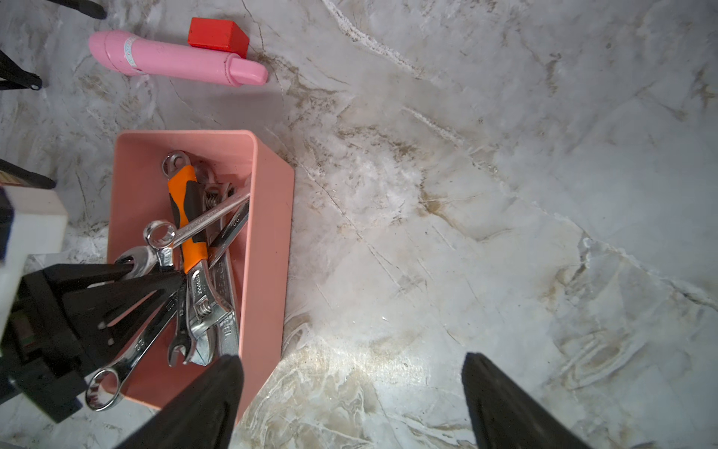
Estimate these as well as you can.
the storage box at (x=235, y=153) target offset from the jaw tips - left: 12.3 cm; up: 3.2 cm; forward: 19.7 cm
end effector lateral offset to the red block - left: 15.8 cm
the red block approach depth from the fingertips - 27.2 cm
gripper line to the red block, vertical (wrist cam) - up: 13.9 cm
